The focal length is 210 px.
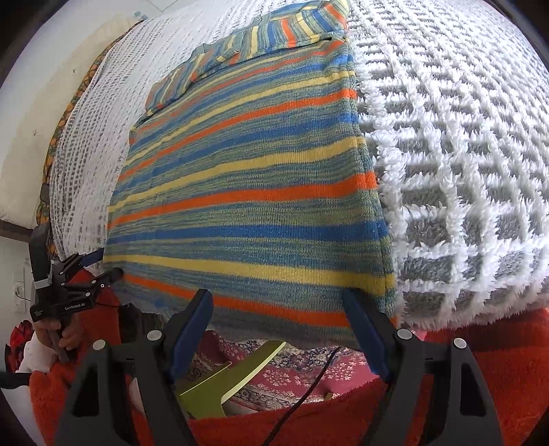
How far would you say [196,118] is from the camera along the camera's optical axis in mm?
211

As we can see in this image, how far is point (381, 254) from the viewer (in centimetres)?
10.2

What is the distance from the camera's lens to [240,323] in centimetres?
14.2

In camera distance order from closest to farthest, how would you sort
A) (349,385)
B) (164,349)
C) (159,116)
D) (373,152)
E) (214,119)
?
(164,349)
(373,152)
(214,119)
(159,116)
(349,385)

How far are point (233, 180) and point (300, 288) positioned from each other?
9.6cm

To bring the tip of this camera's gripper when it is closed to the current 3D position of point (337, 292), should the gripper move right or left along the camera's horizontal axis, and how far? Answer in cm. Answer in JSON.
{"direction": "right", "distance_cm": 3.2}

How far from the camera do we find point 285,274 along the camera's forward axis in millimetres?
125

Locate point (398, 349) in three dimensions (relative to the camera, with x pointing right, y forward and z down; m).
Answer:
(0.046, 0.062, 0.044)

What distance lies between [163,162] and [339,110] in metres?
0.205

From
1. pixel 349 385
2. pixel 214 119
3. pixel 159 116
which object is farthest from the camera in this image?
pixel 349 385

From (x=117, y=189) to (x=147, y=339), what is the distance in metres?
0.328

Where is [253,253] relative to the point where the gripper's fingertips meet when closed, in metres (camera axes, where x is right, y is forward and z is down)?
(-0.017, 0.007, -0.024)

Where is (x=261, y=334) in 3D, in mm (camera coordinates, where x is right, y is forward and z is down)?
(-12, 138, 71)

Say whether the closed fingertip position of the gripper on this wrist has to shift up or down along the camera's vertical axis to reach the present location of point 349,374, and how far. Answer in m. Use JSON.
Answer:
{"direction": "down", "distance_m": 0.382}

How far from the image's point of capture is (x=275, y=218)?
0.136 m

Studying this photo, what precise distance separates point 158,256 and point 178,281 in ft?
0.140

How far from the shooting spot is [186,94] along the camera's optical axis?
0.255 metres

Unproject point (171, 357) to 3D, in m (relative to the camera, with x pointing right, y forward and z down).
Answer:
(-0.039, 0.060, 0.045)

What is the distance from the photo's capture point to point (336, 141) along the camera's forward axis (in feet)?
0.412

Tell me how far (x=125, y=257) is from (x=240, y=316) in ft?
0.648

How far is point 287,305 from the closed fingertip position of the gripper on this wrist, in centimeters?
1.0

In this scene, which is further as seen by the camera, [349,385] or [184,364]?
[349,385]

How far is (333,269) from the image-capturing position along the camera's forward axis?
11.5cm

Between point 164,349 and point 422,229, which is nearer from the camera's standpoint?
point 164,349

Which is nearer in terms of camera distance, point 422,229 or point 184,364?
point 184,364

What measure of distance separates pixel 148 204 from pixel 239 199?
5.49 inches

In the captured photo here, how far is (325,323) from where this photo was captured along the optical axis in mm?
114
